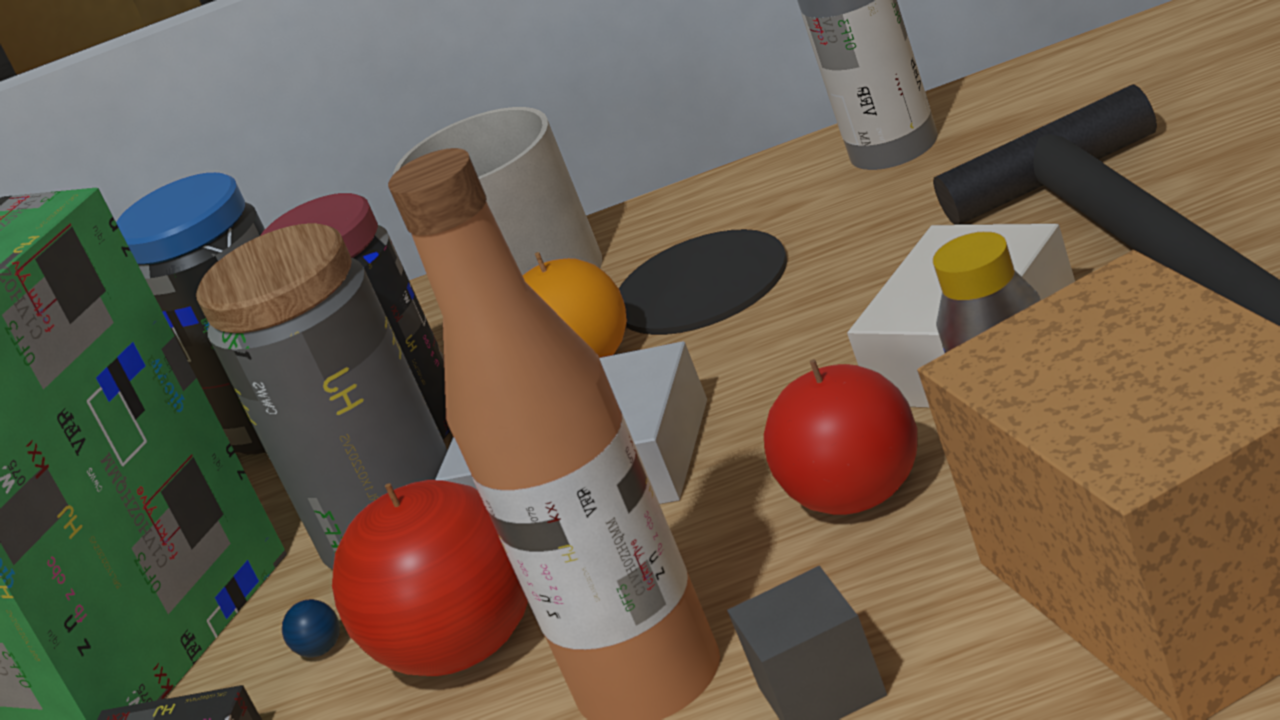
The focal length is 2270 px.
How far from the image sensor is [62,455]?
0.947m

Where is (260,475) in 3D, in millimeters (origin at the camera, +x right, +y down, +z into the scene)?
(-191, 58, 1140)

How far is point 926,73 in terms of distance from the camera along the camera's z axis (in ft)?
4.948

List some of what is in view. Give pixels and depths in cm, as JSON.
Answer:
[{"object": "jar", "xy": [319, 375], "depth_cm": 96.4}, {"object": "bottle", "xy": [555, 463], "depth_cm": 80.7}]

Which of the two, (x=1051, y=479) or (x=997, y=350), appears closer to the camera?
(x=1051, y=479)

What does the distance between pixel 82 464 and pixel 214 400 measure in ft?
0.610

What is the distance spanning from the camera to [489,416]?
2.626 feet

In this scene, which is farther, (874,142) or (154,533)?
(874,142)

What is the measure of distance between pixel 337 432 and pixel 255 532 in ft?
0.312

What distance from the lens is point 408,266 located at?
1532 mm

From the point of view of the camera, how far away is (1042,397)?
78.9cm

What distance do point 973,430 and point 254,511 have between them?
381 millimetres

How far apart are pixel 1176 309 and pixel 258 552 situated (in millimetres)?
451

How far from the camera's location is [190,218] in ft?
3.602

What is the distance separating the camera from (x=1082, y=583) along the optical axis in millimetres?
784

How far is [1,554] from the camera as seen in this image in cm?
91.8

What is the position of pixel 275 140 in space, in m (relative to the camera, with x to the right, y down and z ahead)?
(-0.238, -0.143, 1.480)
